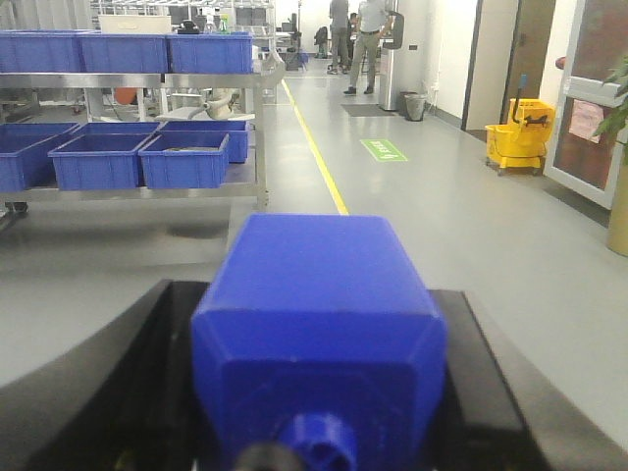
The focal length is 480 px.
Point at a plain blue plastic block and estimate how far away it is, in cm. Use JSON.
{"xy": [319, 331], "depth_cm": 7.6}
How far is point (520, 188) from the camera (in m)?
3.289
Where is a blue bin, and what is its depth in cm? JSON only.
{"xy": [194, 53], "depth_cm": 200.8}
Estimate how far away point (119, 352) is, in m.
0.079
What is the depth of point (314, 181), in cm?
342.3
